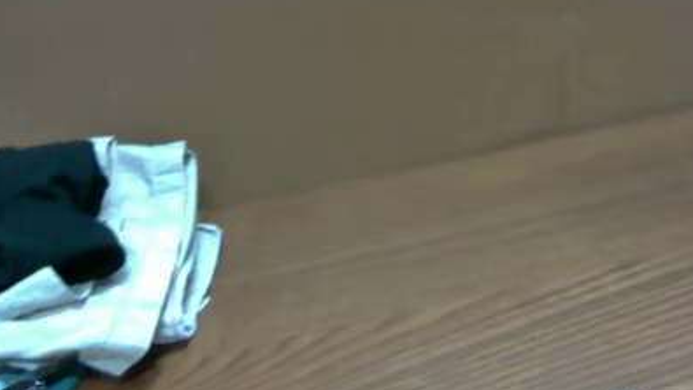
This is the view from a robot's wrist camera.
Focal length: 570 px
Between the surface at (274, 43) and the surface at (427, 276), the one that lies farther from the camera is the surface at (274, 43).
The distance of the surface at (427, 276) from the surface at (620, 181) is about twenty-four centimetres.
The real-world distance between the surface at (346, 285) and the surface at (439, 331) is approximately nine centimetres.
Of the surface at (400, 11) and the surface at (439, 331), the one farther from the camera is the surface at (400, 11).
